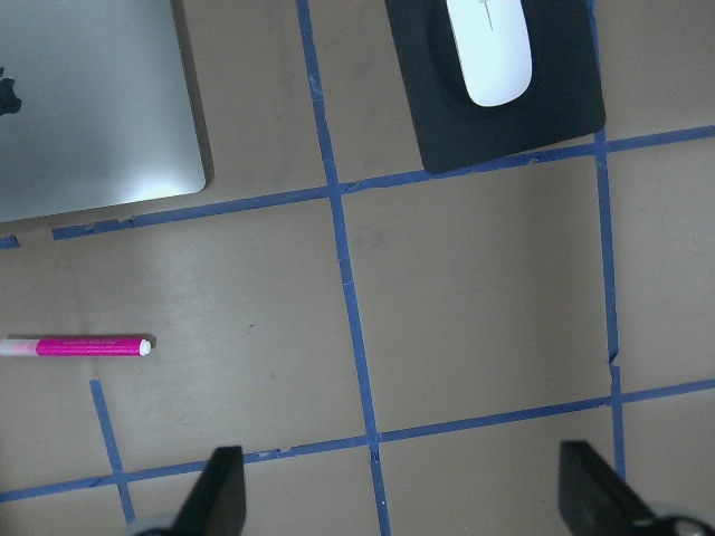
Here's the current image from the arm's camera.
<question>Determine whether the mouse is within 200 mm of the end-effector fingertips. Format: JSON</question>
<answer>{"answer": false}</answer>
